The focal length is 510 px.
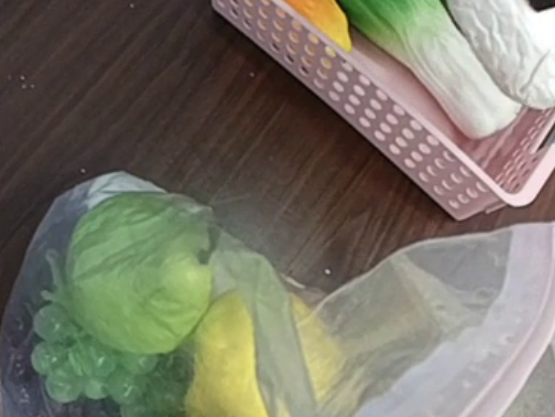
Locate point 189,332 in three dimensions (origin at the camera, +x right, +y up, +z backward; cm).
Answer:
(-3.6, -5.1, -20.5)

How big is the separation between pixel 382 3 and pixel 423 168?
12.6 centimetres

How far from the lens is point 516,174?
0.337 m

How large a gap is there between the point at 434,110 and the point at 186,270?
28.5 centimetres

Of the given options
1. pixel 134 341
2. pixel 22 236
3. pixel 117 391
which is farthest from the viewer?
pixel 22 236

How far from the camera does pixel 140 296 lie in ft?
0.616

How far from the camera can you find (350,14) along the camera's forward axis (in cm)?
37.4

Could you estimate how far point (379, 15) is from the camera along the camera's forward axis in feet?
1.184

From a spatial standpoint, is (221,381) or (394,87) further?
(394,87)

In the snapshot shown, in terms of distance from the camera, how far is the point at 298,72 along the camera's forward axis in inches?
14.96

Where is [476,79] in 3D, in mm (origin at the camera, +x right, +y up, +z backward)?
(150, 96, -357)

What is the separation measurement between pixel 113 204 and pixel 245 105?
19.2 centimetres

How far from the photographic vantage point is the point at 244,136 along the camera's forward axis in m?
0.378

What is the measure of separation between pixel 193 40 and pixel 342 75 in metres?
0.136

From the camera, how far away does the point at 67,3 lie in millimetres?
392

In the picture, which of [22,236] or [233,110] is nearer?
[22,236]

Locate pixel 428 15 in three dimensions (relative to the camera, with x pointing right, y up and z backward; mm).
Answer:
(113, 145, -357)

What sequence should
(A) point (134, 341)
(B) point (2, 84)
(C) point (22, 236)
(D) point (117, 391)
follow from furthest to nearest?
(B) point (2, 84), (C) point (22, 236), (D) point (117, 391), (A) point (134, 341)

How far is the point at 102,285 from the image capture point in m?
0.195

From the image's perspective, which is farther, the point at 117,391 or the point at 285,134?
the point at 285,134

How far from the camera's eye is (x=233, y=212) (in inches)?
14.26

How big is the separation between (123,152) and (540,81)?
0.282 meters
